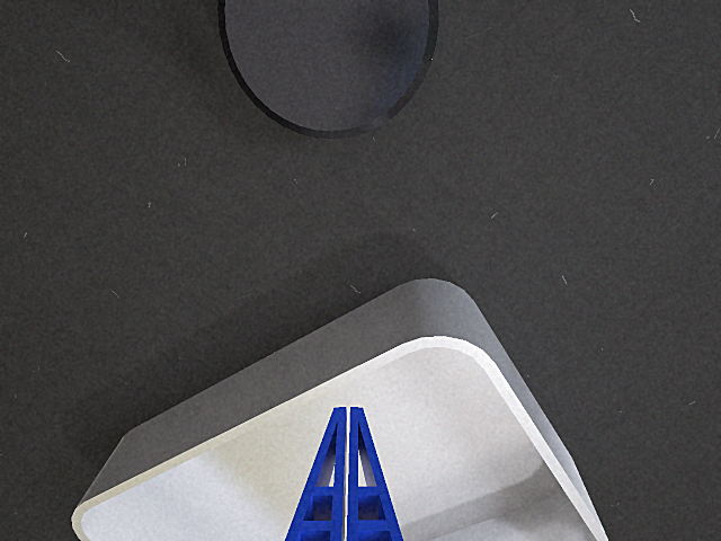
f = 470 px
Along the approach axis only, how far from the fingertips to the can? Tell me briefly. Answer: Approx. 11.1 cm.
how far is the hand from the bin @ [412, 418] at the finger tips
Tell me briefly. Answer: Roughly 19.4 cm.
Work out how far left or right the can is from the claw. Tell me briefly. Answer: Probably 0.9 cm left.
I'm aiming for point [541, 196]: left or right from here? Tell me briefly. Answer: My answer: right.
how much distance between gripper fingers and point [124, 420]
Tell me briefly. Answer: Around 26.3 cm, I'd say.
